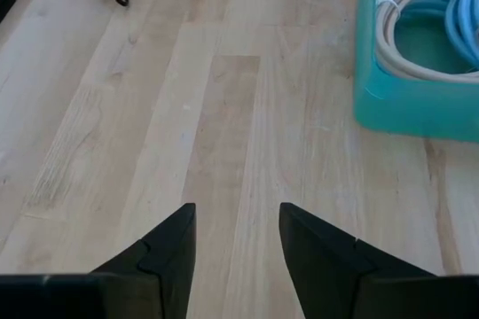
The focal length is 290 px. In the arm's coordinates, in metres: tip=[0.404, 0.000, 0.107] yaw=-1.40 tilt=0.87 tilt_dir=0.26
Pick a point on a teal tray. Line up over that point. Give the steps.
Teal tray: pixel (420, 102)
Going straight down, the gripper lands at: (241, 265)
Offset right in the image ~ 0.132 m
Offset up in the image ~ 0.098 m
Image right, in the arm's axes = (cos(yaw), sin(yaw)) = (cos(-1.40), sin(-1.40)) = (0.170, -0.985)
Image up, in the arm's axes = (-sin(yaw), cos(yaw)) = (0.985, 0.170)
Move = offset right * image right + offset up * image up = 0.132 * (0.170, -0.985) + 0.098 * (0.985, 0.170) = (0.119, -0.113) m
Target = tip + move = (0.404, 0.000) + (0.119, -0.113) = (0.523, -0.113) m
Length of the move = sqrt(0.119**2 + (-0.113)**2) = 0.164 m
Lined up to begin with (within 0.02 m)? 0.164 >= 0.02, so no
